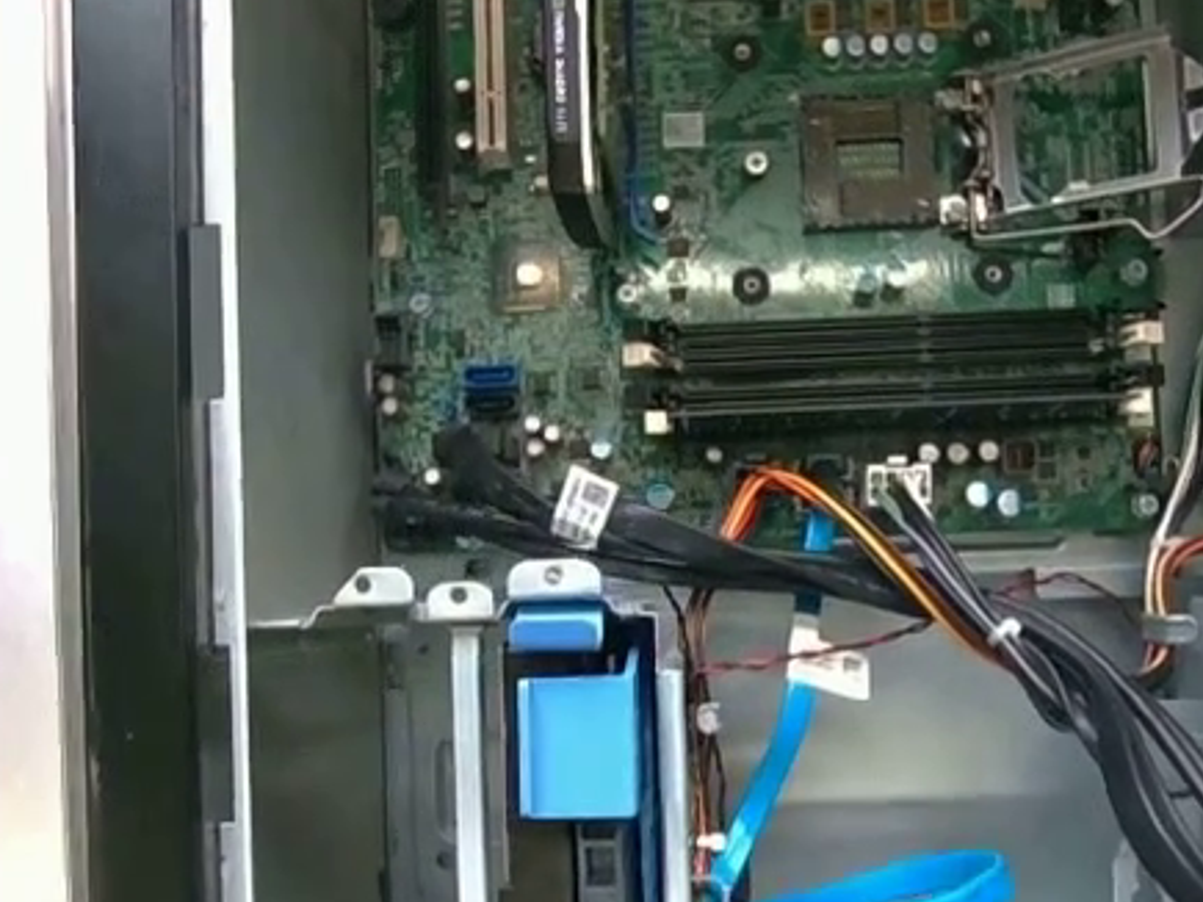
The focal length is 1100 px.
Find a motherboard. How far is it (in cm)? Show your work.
Position in the image: (717, 159)
Edge pixels: (377, 219), (1138, 219)
Size in the image = 1138 - 377 = 761 px
Physical size ≈ 23.1 cm
Depth = focal length * physical size / size in the image = 1100 * 23.1 / 761 = 33.4 cm
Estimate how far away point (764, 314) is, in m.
0.34
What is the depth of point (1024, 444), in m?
0.33
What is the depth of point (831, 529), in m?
0.30
